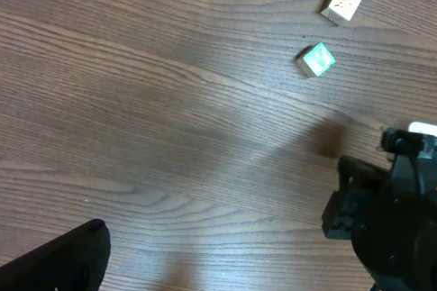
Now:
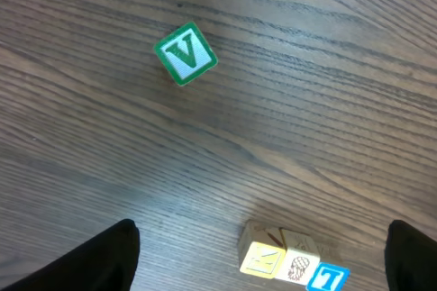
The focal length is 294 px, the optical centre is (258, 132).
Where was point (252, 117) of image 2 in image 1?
[348, 94]
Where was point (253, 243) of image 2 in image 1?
hidden
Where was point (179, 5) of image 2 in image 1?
[304, 37]
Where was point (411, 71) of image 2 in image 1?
[434, 55]
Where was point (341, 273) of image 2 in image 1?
hidden
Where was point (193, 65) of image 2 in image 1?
[323, 64]
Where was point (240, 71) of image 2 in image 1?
[338, 68]
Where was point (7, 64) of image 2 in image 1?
[216, 81]
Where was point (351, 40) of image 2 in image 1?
[397, 43]
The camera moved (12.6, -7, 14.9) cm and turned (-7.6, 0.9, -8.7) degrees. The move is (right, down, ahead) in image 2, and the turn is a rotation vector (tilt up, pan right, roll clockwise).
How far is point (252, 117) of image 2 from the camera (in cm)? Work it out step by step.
In image 1: (348, 94)
Lens distortion: small
Corrected for the turn = (348, 94) rotated by (7.6, -0.9, 8.7) degrees = (353, 68)
Shift in x = 353 - 252 = 101 px
Pixels from centre = 353 - 258 = 95 px
Depth = (focal length * move right - pixels from centre * move ahead) / shift = (294 * 12.6 - 95 * 14.9) / 101 = (3704.4 - 1415.5) / 101 = 2288.9 / 101 = 22.7 cm
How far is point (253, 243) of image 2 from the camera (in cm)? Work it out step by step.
In image 1: hidden, so can't triangulate
Depth ~ 22.6 cm
